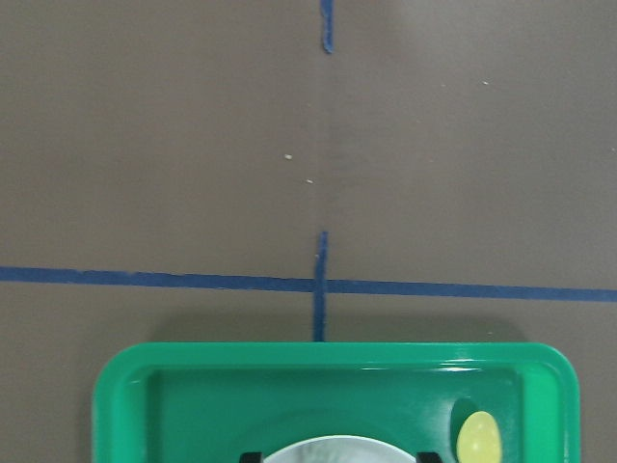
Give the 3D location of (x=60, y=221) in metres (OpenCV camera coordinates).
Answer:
(-0.172, -0.008, 0.309)

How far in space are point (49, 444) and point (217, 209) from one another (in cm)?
19.7

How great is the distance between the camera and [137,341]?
312mm

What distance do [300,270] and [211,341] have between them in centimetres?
8.1

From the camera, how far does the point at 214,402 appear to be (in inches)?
12.14

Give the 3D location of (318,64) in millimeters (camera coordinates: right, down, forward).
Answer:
(8, -127, 336)

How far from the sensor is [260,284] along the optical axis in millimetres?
325

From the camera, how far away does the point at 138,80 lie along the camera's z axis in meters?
0.320

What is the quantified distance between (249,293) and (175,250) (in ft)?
0.199

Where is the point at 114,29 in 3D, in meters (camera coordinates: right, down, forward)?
(-0.139, -0.146, 0.319)

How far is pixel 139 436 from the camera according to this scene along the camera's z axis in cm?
29.7

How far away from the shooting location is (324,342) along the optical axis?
0.979ft

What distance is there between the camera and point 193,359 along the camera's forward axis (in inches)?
11.33

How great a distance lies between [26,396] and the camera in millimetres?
301

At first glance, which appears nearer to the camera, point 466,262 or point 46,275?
point 46,275

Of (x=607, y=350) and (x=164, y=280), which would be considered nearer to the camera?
(x=164, y=280)

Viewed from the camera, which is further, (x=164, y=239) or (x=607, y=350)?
(x=607, y=350)

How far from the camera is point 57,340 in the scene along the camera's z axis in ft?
1.005

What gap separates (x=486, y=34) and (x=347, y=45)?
0.366 feet

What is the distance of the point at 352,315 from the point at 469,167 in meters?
0.147

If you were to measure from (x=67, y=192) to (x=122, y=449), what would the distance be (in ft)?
0.576
